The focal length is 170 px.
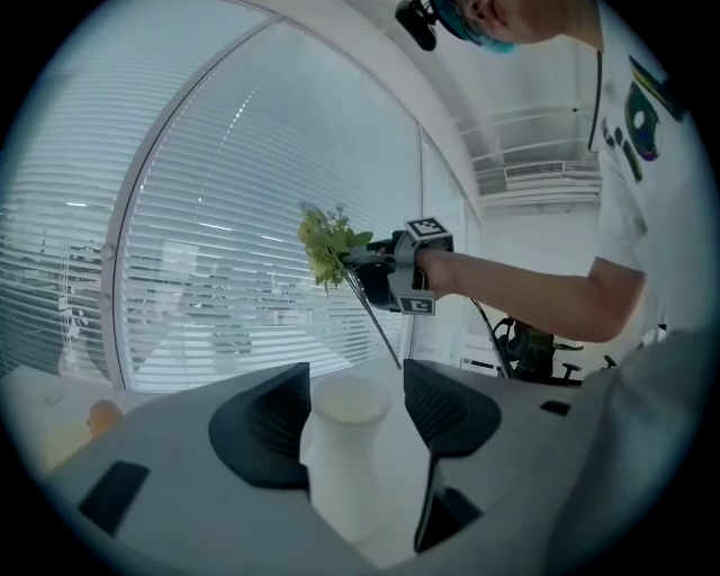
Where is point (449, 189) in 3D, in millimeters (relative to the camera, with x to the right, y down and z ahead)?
(803, -864, 1304)

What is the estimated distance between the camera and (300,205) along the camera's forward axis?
0.449m

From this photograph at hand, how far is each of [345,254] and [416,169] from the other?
94.6 centimetres

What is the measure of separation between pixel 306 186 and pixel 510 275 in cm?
53.2

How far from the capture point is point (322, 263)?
1.045 feet

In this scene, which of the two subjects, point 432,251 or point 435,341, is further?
point 435,341

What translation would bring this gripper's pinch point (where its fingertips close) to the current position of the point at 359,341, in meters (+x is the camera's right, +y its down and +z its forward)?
(-0.010, 0.164, 0.528)

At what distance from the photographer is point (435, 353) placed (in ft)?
3.903

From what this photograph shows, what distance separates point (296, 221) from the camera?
445 millimetres

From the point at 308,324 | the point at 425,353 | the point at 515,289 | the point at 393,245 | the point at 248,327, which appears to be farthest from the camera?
the point at 425,353

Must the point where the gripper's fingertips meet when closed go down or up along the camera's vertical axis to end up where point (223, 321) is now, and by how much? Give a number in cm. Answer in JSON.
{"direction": "down", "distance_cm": 3.1}

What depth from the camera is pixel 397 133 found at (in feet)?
2.482

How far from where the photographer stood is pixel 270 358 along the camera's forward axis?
0.414 m

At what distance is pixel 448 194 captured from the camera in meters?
1.277

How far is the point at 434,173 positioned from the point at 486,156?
223.6 cm

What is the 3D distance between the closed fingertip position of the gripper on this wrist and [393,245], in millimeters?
207

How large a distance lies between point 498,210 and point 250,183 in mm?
3759

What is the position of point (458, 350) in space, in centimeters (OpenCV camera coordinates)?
(105.6, 69.9, 160.8)

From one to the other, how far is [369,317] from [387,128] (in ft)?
3.142

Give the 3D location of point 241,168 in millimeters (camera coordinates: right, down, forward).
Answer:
(-299, -296, 325)

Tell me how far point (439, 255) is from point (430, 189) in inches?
40.85

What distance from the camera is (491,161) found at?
6.867ft

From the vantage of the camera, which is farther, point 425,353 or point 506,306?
point 425,353

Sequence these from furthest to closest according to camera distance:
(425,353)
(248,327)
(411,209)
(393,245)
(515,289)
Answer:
(425,353) → (411,209) → (248,327) → (393,245) → (515,289)

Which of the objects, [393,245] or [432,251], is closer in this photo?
[432,251]

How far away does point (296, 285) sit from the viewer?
18.08 inches

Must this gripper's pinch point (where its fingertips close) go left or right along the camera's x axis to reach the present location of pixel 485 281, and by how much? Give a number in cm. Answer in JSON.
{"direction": "right", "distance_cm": 15.6}
